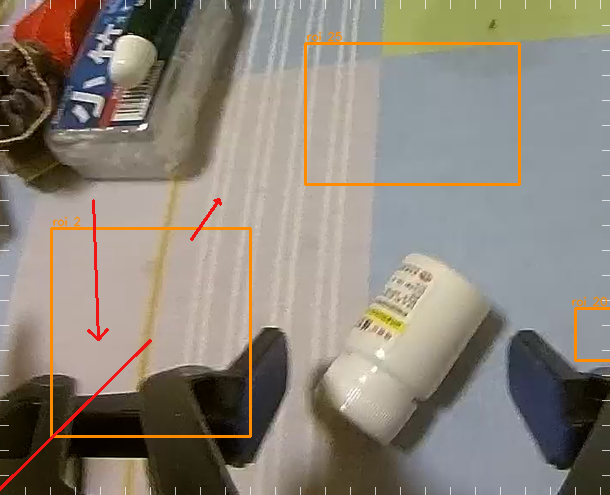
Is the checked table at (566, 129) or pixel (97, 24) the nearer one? The checked table at (566, 129).
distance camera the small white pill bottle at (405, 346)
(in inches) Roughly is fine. 6 inches.
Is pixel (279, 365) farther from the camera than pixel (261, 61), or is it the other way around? Pixel (261, 61).
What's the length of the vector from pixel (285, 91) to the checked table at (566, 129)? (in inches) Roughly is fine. 4 inches.
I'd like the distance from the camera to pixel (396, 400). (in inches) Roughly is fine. 6 inches.
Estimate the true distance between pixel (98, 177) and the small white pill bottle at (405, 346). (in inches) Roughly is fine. 6 inches.
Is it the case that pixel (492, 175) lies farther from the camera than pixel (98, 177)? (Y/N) N.
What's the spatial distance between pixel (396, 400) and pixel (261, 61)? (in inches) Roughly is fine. 6 inches.
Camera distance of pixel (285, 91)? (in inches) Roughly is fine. 9 inches.
